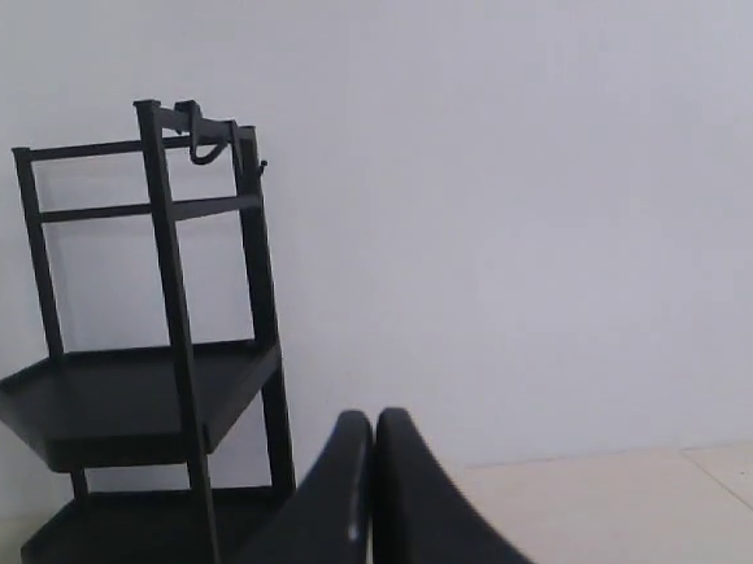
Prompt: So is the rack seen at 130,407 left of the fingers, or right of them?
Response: Left

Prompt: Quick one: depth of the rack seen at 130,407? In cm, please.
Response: 47.6 centimetres

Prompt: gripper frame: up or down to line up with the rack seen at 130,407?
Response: Down

